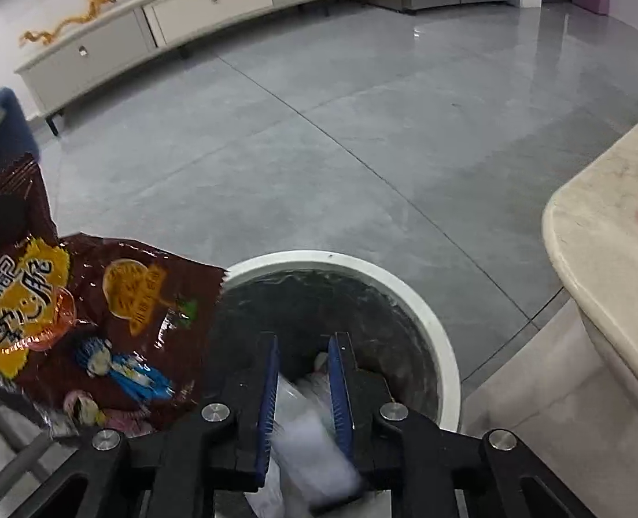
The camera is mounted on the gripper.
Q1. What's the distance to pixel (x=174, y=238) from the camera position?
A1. around 0.720 m

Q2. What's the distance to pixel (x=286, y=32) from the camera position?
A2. around 1.472 m

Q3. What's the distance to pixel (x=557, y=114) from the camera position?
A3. around 0.850 m

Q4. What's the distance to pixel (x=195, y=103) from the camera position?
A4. around 1.117 m

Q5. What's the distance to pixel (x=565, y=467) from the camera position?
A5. around 0.155 m

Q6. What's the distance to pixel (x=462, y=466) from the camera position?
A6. around 0.066 m

